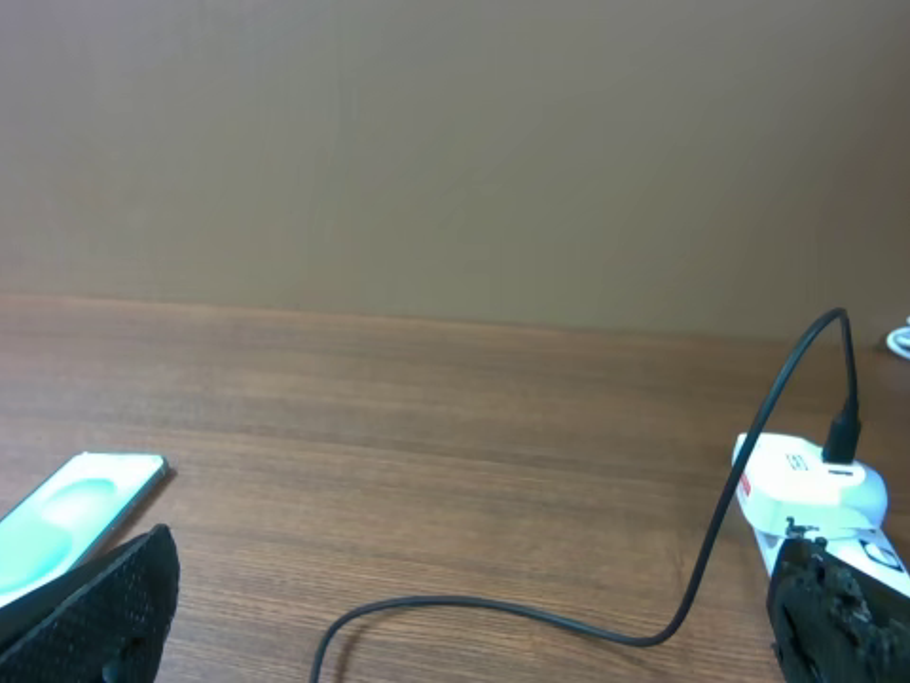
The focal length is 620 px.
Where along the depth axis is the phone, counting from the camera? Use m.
Approximately 0.345 m.

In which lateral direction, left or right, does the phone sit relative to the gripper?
Left.

